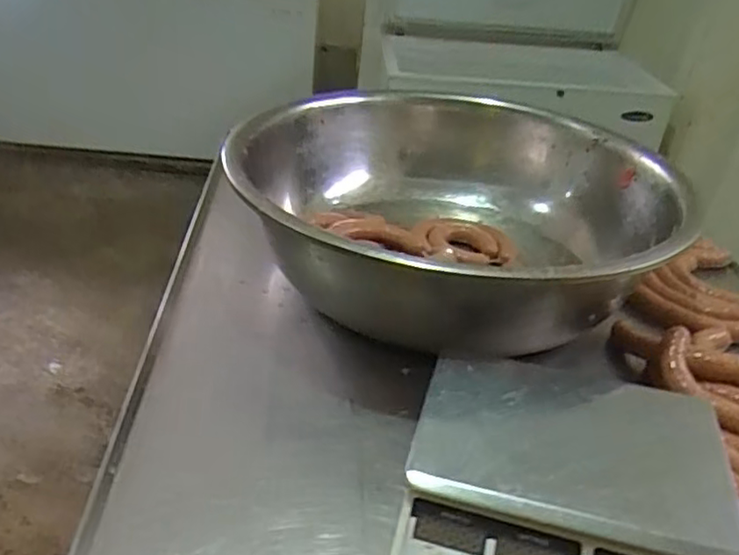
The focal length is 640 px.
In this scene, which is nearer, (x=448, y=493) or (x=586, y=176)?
(x=448, y=493)

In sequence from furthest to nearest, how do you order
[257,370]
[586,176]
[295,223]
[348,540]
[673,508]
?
[586,176]
[257,370]
[295,223]
[348,540]
[673,508]

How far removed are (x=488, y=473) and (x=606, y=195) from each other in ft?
2.34

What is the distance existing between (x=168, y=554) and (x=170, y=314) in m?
0.46

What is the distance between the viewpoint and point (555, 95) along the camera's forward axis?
2204mm

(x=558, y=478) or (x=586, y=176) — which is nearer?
(x=558, y=478)

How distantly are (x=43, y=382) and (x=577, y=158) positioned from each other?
1559mm

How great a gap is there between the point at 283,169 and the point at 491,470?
29.36 inches

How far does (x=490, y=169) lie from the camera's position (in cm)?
127.6

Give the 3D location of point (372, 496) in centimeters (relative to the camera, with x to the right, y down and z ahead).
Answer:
(0.4, 25.4, 74.1)

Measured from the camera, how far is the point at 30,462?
65.04 inches

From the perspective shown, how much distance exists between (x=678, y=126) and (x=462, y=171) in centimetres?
158.0

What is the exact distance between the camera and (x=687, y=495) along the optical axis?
0.63 metres

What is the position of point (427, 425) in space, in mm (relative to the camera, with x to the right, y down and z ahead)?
(65, 164, 710)

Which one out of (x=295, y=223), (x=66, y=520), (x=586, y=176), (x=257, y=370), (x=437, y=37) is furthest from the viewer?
(x=437, y=37)

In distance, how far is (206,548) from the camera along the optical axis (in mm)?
666

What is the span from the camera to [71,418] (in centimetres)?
178.2

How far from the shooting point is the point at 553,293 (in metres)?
0.84

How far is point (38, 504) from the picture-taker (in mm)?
1584

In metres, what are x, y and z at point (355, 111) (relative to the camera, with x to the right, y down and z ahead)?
(-0.027, -0.327, 1.263)

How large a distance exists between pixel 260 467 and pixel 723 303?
2.608 ft

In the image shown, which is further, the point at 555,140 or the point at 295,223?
the point at 555,140

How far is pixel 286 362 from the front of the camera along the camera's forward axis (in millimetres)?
977
